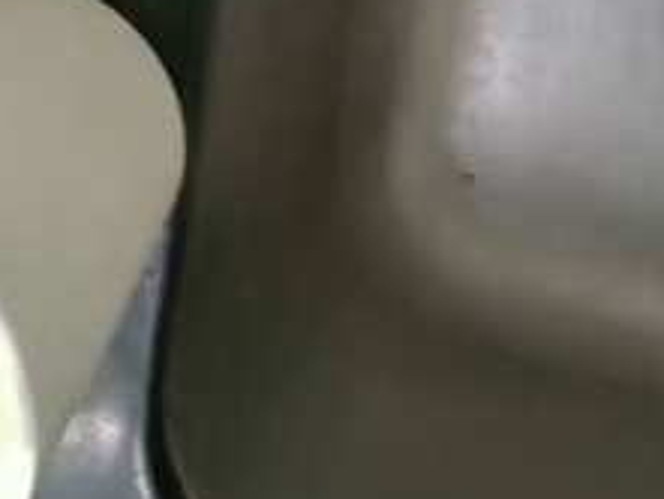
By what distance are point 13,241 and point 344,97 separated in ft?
0.80

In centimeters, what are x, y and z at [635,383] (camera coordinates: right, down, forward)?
(10.9, 4.8, 36.6)

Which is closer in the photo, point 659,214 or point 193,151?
point 193,151

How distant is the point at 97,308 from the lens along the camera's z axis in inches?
4.95

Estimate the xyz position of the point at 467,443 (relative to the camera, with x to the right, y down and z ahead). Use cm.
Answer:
(4.3, 6.2, 32.4)

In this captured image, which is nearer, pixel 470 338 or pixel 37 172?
pixel 37 172

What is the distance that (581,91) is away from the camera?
1.145 feet

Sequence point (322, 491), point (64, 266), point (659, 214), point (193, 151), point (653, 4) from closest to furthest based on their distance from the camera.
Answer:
point (64, 266)
point (193, 151)
point (322, 491)
point (653, 4)
point (659, 214)

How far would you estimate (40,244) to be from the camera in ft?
0.36

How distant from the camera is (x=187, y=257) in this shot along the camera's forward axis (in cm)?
20.2

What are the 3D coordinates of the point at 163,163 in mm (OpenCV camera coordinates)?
(-28, -14, 163)

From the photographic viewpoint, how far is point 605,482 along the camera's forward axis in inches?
12.88

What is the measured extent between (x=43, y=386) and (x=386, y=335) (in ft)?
0.82

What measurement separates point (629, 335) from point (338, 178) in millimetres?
123

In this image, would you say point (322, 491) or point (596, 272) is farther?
point (596, 272)

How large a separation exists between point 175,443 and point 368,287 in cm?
14.4

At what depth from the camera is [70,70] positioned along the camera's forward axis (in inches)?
5.54

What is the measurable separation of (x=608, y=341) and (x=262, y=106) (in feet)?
0.64

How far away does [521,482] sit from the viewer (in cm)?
31.8

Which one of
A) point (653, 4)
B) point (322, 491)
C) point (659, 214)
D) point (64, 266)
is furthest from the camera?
point (659, 214)

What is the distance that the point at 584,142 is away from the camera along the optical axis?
0.36 m

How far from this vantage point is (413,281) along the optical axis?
0.37 m

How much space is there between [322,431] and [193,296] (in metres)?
0.10
